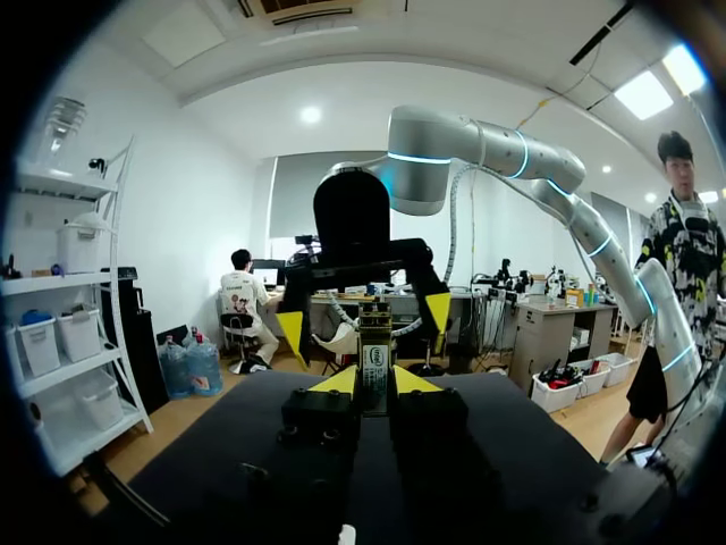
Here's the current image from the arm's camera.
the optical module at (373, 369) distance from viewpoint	0.101 meters.
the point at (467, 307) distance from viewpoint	2.535 meters.
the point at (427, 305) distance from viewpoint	0.165 meters.
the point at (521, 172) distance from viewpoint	0.349 meters.
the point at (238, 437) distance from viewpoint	0.291 meters.
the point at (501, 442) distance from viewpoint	0.289 meters.
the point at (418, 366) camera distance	2.253 meters.
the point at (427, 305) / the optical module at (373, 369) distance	0.077 meters.
